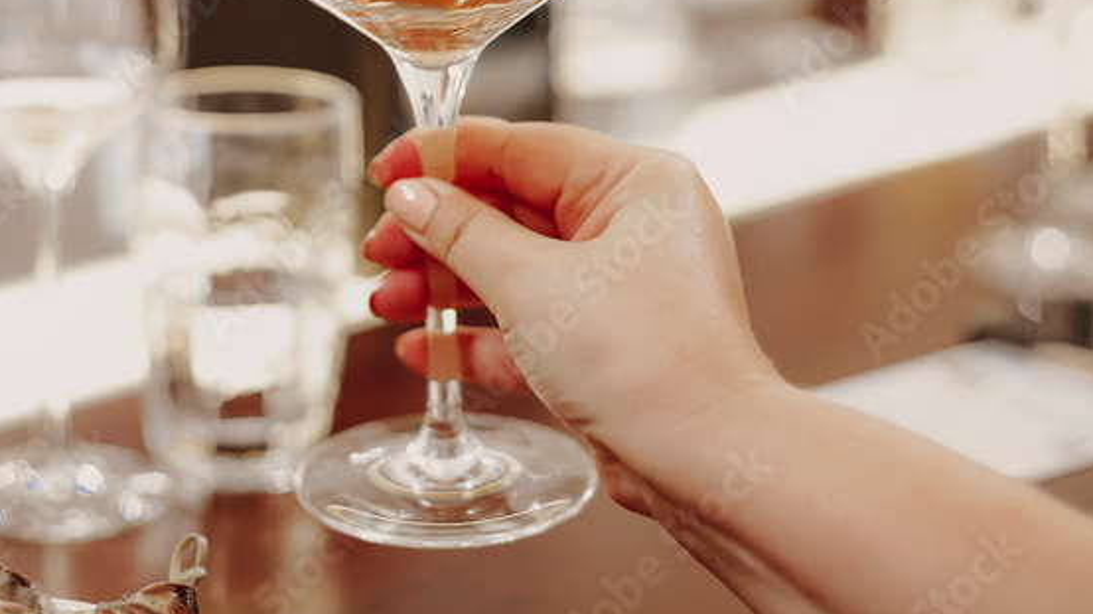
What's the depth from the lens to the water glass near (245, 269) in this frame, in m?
Approx. 0.767 meters

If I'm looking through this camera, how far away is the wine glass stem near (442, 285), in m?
Approx. 0.678 meters

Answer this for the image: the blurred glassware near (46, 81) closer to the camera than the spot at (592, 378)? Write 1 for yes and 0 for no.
0

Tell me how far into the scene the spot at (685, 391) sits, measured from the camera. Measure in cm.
Approx. 62.4 centimeters

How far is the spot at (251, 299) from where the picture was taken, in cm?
Approx. 76.5 centimeters

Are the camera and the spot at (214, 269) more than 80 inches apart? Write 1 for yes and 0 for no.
0

